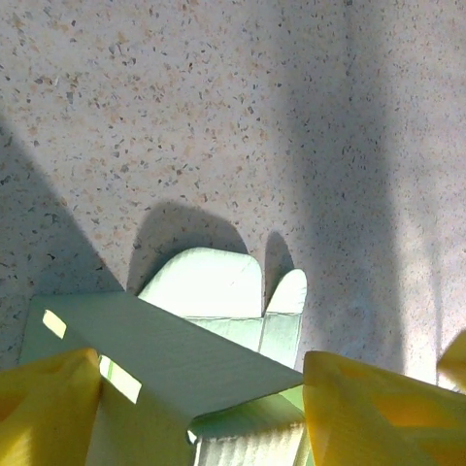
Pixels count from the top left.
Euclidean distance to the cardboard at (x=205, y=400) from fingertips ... 0.5 in.
